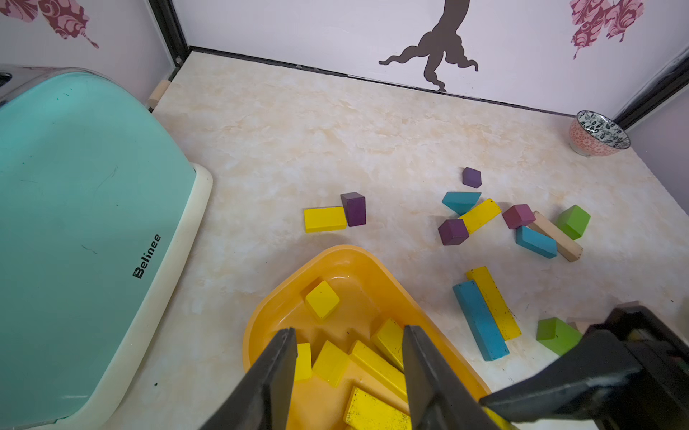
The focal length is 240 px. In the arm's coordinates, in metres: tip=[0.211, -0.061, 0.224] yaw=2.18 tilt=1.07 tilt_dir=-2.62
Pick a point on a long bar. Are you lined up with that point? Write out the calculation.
Long bar: pixel (494, 301)
Spot straight below the gripper: (320, 365)
Gap right in the picture ≈ 0.235 m
Gap up in the picture ≈ 0.071 m
Picture right, in the arm's axes = (cos(yaw), sin(yaw)) = (cos(2.18), sin(2.18)) = (-0.572, 0.820)
Picture up, in the arm's axes = (-sin(yaw), cos(yaw)) = (-0.820, -0.572)
Move = gap right × picture right + gap up × picture up = 0.235 × (-0.572, 0.820) + 0.071 × (-0.820, -0.572) = (-0.193, 0.152) m
Target = tip + move = (0.211, -0.061) + (-0.193, 0.152) = (0.018, 0.091) m
Length of the move = √((-0.193)² + 0.152²) = 0.246 m
Lined up (within 0.02 m)? 0.246 ≥ 0.02, so no
